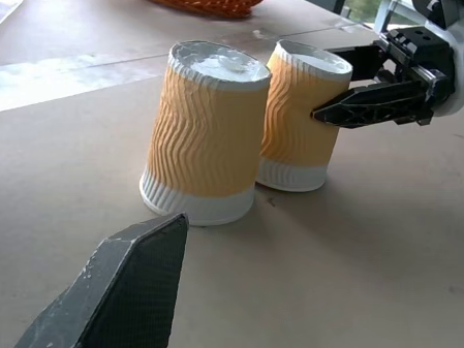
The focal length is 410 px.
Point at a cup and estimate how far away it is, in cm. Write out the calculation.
Location: (202, 168)
Opposite edges: (189, 222), (229, 47)
Size in pixels = sqrt((229 - 189)^2 + (222 - 47)^2) = 180 px
Real size: about 9.7 cm
Depth = focal length * real size / size in pixels = 410 * 9.7 / 180 = 22.1 cm
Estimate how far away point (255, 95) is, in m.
0.205
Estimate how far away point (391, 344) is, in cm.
19.8
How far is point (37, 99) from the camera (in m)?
0.275
